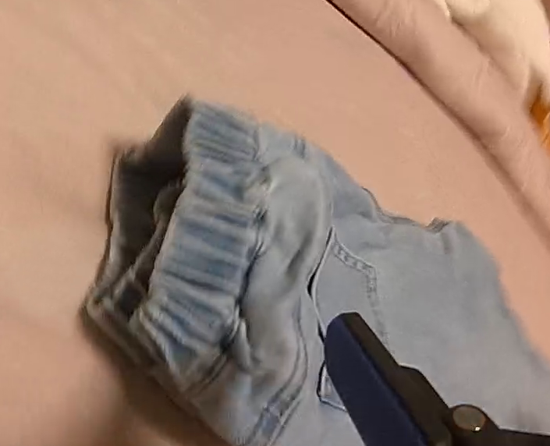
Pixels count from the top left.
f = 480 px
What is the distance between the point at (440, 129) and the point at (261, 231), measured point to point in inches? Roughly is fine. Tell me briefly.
~18 inches
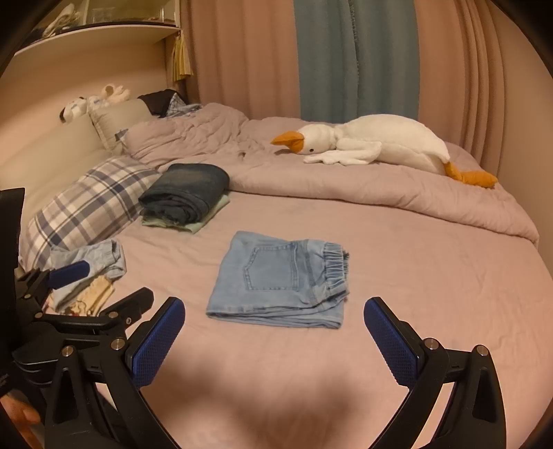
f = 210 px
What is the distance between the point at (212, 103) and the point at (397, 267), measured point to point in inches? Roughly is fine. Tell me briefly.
~54 inches
